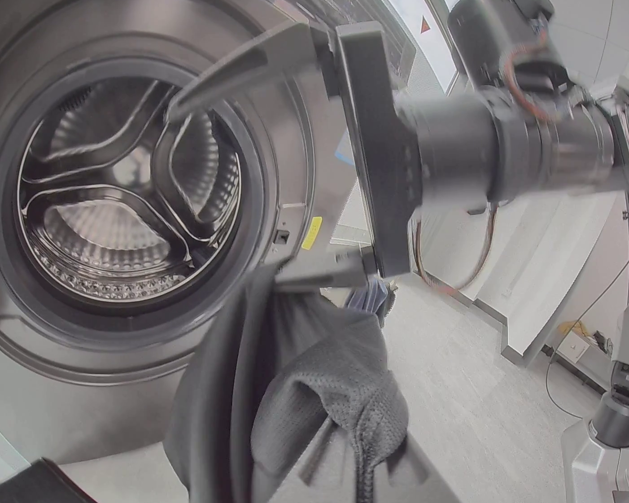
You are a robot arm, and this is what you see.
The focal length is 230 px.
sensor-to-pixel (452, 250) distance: 1953 mm
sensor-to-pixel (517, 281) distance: 1726 mm
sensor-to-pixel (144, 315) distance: 298 mm
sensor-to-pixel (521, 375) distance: 998 mm
